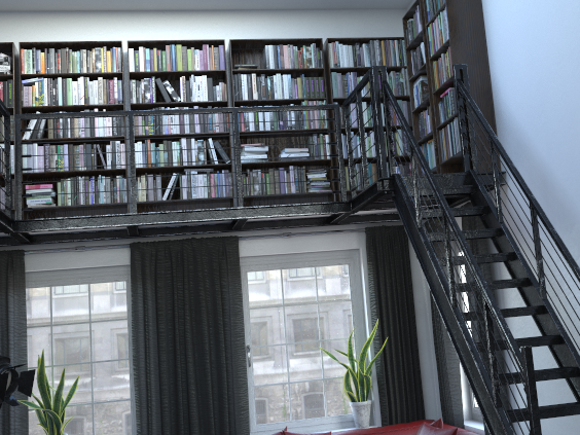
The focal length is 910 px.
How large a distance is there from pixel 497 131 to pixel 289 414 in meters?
3.30

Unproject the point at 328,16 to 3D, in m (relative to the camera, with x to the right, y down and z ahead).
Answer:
(0.37, -1.94, 8.72)

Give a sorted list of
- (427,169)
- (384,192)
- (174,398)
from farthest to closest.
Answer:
(174,398) → (384,192) → (427,169)

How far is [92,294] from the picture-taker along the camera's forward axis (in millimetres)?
8242

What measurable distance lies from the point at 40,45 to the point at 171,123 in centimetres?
132

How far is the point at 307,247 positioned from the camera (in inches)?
331

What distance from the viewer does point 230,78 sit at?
8325mm

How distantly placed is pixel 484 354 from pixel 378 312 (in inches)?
61.5

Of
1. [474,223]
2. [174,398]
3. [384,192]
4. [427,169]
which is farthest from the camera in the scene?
[174,398]

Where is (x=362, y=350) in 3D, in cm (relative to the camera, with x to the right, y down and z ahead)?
(64, 117, 812)

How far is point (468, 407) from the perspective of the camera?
8.07 metres

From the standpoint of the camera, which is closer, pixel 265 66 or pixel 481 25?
pixel 481 25

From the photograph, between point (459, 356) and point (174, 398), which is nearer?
point (459, 356)

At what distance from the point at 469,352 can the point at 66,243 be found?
14.0 feet

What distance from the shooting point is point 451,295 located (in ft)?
17.3

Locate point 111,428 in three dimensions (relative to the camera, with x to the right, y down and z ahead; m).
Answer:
(-1.51, 1.79, 8.12)

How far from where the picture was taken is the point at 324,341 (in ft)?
27.8

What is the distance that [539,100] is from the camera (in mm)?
5884

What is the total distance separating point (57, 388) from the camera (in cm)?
775

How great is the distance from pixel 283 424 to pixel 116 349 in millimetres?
1604

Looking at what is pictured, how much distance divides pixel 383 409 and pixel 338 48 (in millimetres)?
3308

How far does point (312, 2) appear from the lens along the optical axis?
27.9ft

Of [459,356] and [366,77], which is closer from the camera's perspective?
[459,356]
